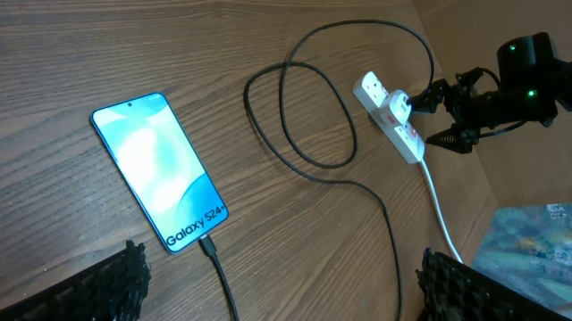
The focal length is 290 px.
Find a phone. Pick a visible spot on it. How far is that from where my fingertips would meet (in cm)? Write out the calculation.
Where the fingertips would meet: at (283, 263), depth ~ 9.5 cm
Phone: at (138, 126), depth ~ 28.9 cm
Ahead = object depth - fingertip depth = 28.9 - 9.5 = 19.4 cm
Right of the fingertips ~ -14.8 cm
Down from the fingertips ~ -6.9 cm
Straight-line distance = sqrt(ahead**2 + right**2 + down**2) = sqrt(19.4**2 + (-14.8)**2 + (-6.9)**2) = 25.4 cm
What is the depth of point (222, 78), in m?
0.373
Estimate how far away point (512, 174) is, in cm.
80.7
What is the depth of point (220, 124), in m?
0.356
